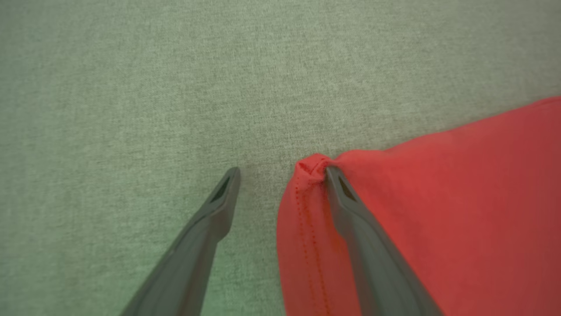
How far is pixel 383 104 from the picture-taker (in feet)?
0.400

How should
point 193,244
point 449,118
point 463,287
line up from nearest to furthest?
point 193,244 → point 463,287 → point 449,118

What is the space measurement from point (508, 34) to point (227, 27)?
0.209m

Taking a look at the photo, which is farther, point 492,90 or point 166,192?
point 492,90

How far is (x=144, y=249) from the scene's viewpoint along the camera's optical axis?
9.6 cm

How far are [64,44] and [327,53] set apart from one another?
0.554 feet

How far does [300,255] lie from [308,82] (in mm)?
94

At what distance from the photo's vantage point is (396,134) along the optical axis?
11.7 cm

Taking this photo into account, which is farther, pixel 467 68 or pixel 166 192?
pixel 467 68

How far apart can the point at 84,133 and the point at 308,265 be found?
0.135m

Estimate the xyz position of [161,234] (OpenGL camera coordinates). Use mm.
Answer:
(-56, -31, -98)

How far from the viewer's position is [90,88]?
116 millimetres

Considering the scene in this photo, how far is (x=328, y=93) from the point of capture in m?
0.121

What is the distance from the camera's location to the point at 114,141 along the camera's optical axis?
0.108 m

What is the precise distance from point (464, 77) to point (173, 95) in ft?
0.595

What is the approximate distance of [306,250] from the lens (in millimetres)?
98

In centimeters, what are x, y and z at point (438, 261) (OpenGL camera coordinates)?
(7.6, -4.5, -9.8)

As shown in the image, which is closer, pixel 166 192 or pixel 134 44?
pixel 166 192

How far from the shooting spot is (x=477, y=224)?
10.4cm

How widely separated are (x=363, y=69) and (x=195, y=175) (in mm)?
115

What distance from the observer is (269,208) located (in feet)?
0.339

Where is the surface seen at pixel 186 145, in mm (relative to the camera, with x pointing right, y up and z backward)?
(-49, 11, -109)

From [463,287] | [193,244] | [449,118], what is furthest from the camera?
[449,118]
